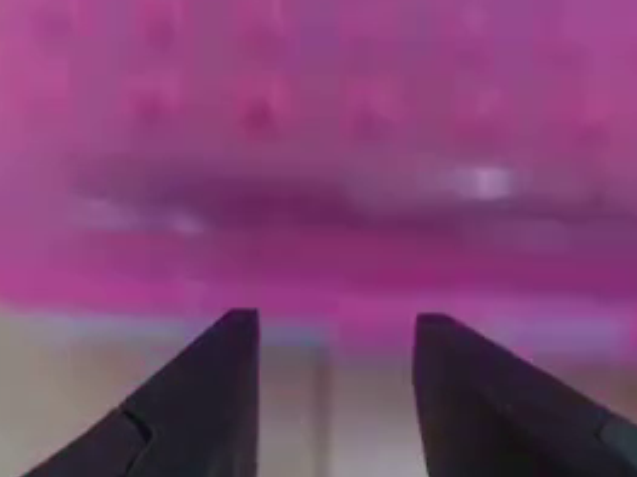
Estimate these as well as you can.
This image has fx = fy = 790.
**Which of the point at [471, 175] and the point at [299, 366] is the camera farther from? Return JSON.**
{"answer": "point at [299, 366]"}

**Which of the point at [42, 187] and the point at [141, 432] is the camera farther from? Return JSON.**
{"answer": "point at [42, 187]"}

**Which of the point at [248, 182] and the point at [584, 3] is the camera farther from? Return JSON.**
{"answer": "point at [584, 3]"}

